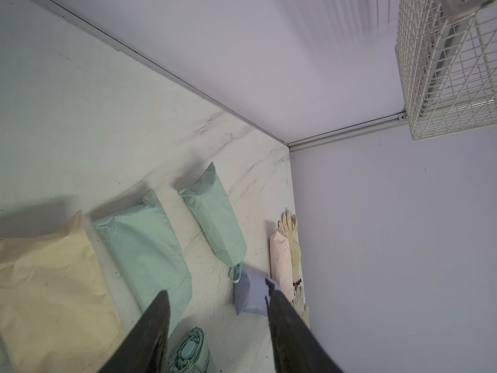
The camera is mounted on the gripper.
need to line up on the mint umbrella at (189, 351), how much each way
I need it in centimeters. Left: 4.9 centimetres / down: 24.8 centimetres
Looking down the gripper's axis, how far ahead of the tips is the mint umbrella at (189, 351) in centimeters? 10.4 centimetres
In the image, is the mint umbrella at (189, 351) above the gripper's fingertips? No
